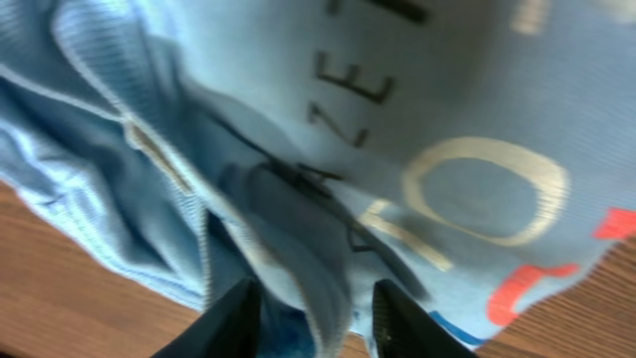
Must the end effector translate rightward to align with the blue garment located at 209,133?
no
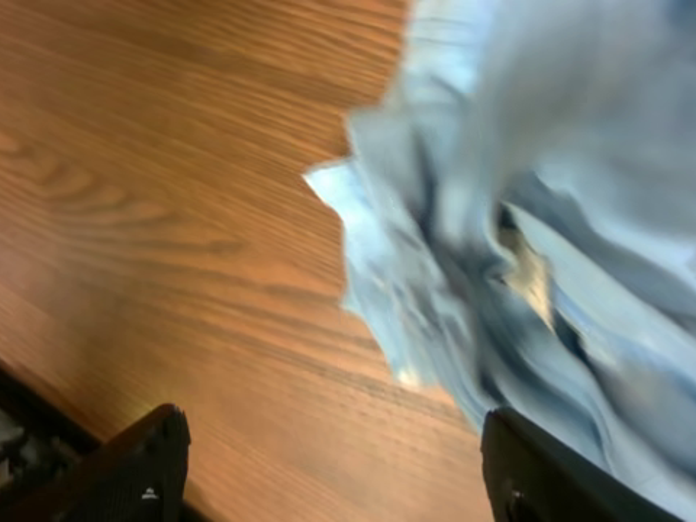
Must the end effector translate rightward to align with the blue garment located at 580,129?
yes
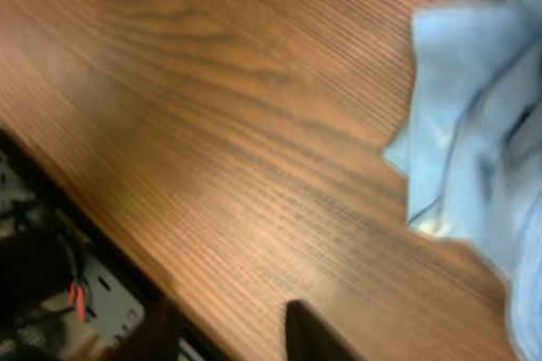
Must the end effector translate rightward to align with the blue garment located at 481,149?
yes
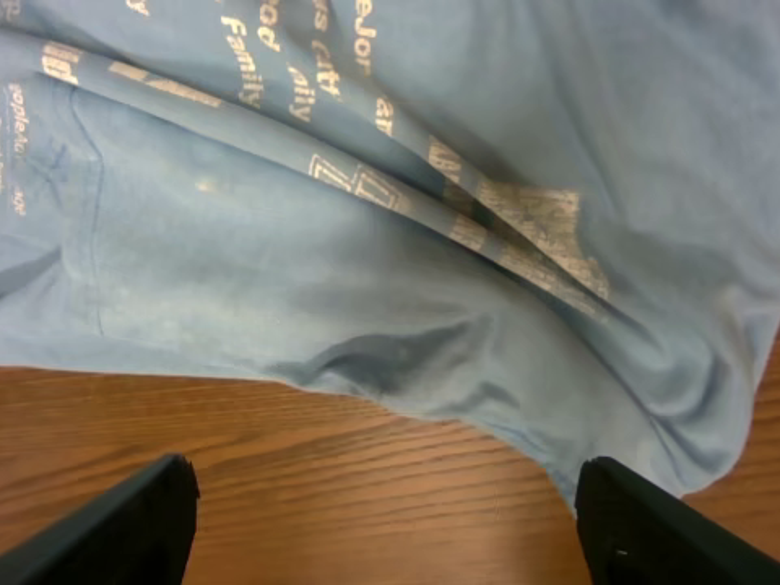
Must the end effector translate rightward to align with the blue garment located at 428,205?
yes
